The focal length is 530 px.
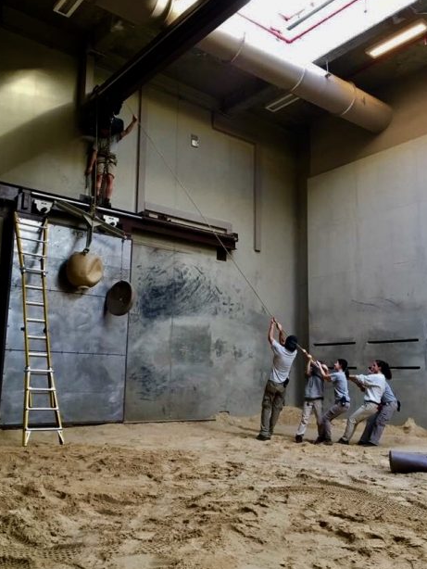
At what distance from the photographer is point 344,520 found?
288 centimetres

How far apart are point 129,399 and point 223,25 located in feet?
18.4

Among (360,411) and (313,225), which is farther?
(313,225)

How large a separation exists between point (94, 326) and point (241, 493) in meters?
4.74

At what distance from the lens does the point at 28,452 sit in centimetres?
470

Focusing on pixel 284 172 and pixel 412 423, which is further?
pixel 284 172

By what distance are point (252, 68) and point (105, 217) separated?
315 cm

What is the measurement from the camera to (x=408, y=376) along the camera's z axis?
8650 millimetres

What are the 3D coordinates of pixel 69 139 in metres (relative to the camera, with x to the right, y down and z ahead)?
(-2.23, -2.24, 8.11)

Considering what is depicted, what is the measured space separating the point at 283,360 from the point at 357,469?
8.67 ft

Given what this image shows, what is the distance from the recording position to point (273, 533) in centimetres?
271

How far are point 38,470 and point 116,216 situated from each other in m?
4.98

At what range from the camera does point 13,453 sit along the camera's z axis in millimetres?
4584

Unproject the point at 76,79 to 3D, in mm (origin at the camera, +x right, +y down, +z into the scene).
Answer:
(-2166, -3240, 8306)

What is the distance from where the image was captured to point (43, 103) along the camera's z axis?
311 inches

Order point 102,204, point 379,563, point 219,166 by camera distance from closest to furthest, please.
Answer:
point 379,563, point 102,204, point 219,166

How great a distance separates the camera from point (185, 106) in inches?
379

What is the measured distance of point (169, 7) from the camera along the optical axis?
6.44 m

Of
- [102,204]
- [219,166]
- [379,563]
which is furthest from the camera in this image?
[219,166]

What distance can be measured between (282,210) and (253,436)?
512 cm

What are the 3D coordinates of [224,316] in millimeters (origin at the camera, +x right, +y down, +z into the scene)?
(202, 584, 9584)

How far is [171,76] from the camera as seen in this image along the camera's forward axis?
9406 mm

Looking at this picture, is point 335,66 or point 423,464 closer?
point 423,464
